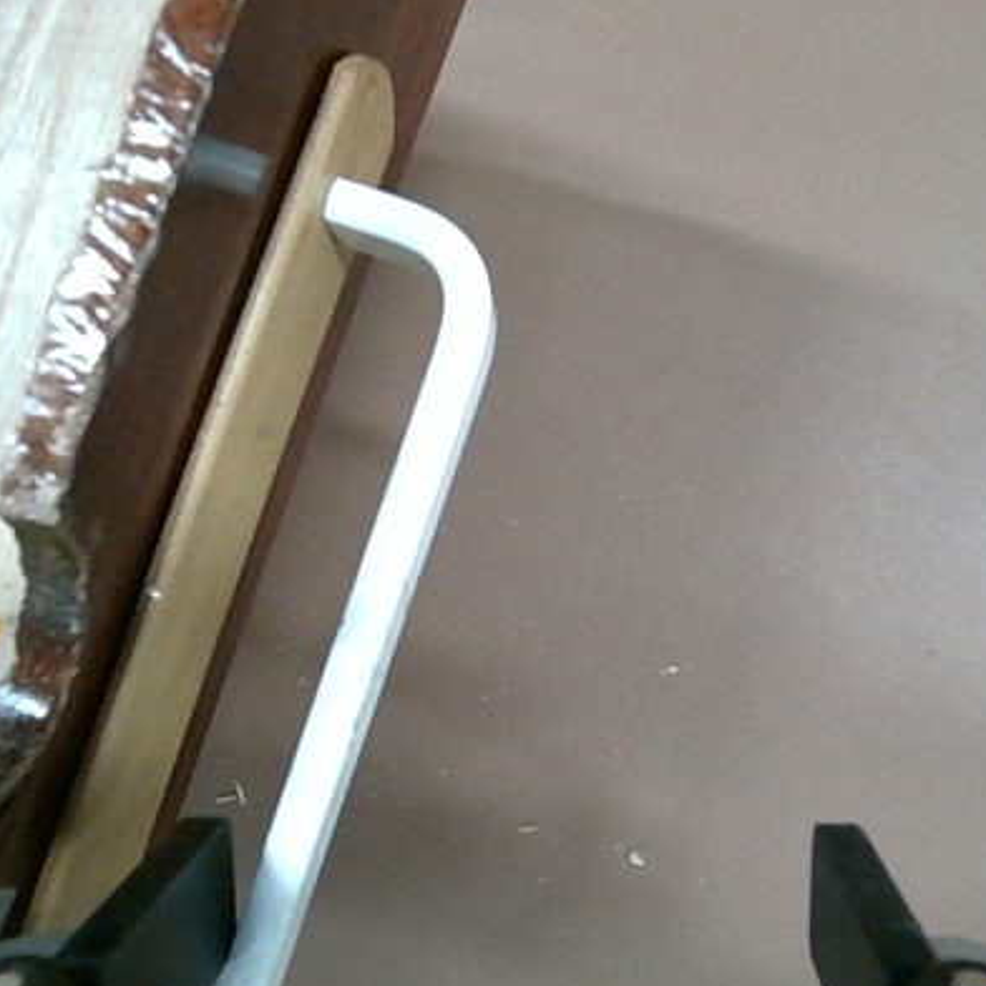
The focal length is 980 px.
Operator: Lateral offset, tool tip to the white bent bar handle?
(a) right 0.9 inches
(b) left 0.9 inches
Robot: (b) left 0.9 inches
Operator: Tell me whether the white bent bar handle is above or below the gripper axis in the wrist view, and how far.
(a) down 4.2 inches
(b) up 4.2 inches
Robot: (b) up 4.2 inches
